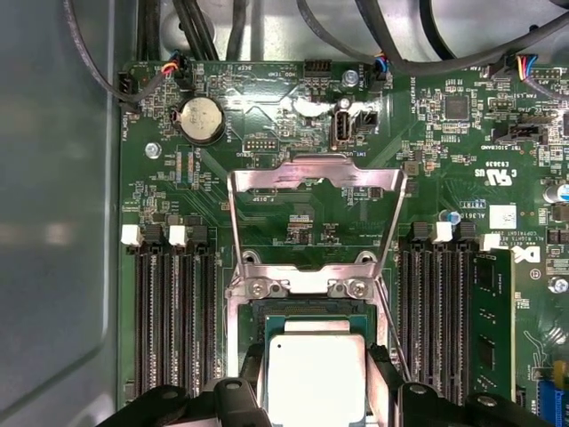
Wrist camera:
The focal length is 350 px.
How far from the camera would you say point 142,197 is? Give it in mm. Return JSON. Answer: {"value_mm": 169}
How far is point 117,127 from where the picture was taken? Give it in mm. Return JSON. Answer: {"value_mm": 168}
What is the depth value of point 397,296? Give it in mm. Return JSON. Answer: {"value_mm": 166}
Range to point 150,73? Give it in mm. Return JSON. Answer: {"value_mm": 170}
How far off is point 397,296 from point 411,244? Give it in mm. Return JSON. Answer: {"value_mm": 27}
